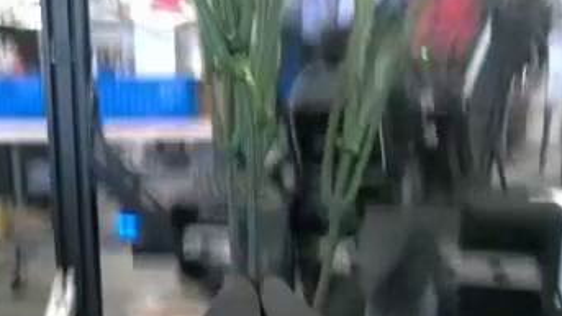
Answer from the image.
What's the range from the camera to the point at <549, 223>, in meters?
0.25 m or so.

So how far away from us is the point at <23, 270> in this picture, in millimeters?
2711 mm from the camera.

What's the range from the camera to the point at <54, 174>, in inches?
About 19 in.

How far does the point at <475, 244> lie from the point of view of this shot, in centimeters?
It's roughly 26 cm from the lens.

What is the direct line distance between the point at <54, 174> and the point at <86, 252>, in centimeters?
8 cm or so.

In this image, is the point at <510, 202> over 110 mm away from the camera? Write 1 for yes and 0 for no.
1

